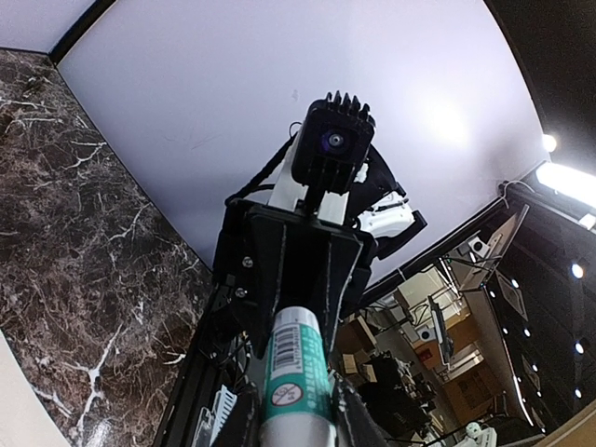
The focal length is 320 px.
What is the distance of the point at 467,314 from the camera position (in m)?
4.699

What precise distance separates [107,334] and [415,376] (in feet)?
13.500

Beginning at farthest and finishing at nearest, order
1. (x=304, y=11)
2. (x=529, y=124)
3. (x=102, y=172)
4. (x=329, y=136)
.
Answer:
(x=529, y=124) > (x=304, y=11) > (x=102, y=172) > (x=329, y=136)

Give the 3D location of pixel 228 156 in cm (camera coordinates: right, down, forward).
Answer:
(-14.0, -15.4, 70.8)

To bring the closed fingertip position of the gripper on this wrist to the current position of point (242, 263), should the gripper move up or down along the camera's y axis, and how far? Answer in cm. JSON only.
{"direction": "up", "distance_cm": 3.1}

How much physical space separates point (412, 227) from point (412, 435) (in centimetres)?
409.3

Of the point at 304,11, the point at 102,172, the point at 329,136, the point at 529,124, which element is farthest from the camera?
the point at 529,124

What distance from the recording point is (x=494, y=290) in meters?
4.837

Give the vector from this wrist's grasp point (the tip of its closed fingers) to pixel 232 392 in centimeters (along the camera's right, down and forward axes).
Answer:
(-10.6, 24.7, 42.3)

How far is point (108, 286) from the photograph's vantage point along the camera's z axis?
0.423m

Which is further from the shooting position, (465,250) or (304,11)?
(465,250)

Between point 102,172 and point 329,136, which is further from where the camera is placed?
point 102,172

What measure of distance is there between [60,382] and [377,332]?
4679 millimetres

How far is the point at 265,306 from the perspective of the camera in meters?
0.137

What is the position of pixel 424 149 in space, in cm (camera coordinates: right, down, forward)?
(31.5, -17.7, 69.4)

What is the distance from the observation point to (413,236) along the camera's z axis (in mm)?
503

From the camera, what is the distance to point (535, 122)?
25.71 inches

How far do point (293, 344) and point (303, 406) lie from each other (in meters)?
0.032

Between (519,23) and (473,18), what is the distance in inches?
79.49

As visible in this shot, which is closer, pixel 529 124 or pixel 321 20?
pixel 321 20

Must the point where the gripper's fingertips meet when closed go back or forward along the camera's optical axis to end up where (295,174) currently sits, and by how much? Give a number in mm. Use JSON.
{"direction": "forward", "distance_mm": 85}

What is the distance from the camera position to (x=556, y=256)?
3.208 metres

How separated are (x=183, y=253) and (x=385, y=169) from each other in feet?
1.703

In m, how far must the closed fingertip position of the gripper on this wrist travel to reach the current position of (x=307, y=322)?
0.036

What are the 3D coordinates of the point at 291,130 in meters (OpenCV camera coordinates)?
(0.002, -0.207, 0.686)

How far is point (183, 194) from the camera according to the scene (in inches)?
28.98

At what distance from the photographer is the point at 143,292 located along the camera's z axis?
48.6cm
